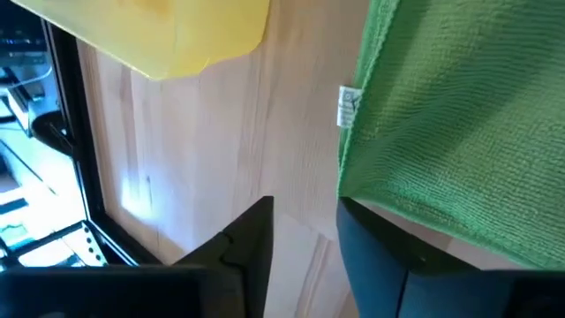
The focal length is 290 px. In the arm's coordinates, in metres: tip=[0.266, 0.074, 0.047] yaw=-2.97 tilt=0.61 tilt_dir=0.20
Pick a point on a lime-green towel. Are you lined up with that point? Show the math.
Lime-green towel: at (452, 150)
Spot straight below the gripper: (359, 170)
Error right in the picture ≈ 0.039 m
Error up in the picture ≈ 0.017 m
Picture right, in the arm's axes = (cos(yaw), sin(yaw)) = (cos(-2.97), sin(-2.97)) = (-0.985, -0.171)
Picture up, in the arm's axes = (-sin(yaw), cos(yaw)) = (0.171, -0.985)
Move = error right × picture right + error up × picture up = 0.039 × (-0.985, -0.171) + 0.017 × (0.171, -0.985) = (-0.036, -0.023) m
Goal = tip + move = (0.266, 0.074) + (-0.036, -0.023) = (0.230, 0.051) m
Distance to move = √((-0.036)² + (-0.023)²) = 0.043 m
Lined up (within 0.02 m)? 0.043 ≥ 0.02, so no
